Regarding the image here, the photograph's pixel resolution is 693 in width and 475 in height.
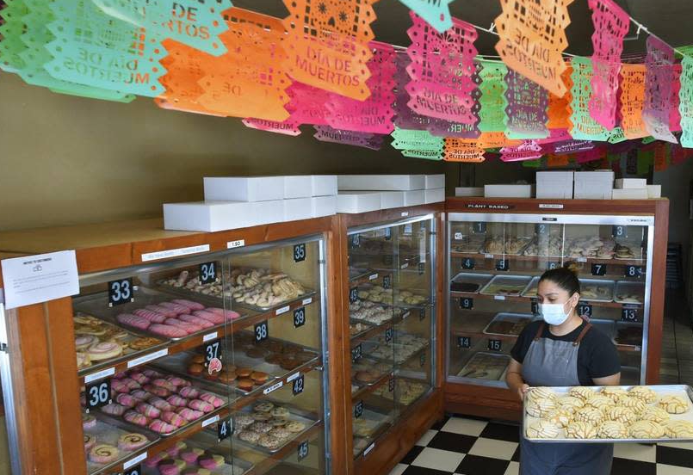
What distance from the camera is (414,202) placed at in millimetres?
4404

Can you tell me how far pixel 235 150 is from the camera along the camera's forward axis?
4.02 metres

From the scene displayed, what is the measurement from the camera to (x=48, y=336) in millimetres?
1821

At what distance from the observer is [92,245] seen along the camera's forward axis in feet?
6.53

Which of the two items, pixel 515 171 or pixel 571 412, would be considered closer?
pixel 571 412

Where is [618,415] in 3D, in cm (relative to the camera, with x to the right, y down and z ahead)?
(119, 78, 265)

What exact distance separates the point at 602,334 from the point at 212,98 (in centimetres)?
215

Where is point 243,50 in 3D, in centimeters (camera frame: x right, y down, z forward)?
(-35, -63, 206)

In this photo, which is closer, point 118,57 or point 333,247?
point 118,57

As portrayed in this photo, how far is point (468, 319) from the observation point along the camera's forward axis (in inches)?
217

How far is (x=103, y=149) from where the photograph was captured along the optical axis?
121 inches

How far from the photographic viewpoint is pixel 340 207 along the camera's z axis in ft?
11.4

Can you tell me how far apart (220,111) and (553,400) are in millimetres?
1958

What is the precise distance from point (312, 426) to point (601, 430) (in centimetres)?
156

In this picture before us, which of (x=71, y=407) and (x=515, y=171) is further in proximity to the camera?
(x=515, y=171)

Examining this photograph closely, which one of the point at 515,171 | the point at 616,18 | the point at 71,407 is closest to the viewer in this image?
the point at 71,407

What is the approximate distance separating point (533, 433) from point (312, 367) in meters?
1.28

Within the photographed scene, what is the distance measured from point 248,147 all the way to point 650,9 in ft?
10.5

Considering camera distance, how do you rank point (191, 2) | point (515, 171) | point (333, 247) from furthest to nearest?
point (515, 171), point (333, 247), point (191, 2)

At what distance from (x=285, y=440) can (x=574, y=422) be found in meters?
1.48

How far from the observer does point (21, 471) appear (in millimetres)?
1773

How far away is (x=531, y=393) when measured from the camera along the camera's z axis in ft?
9.12

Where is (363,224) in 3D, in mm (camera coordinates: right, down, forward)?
(103, -79, 3689)
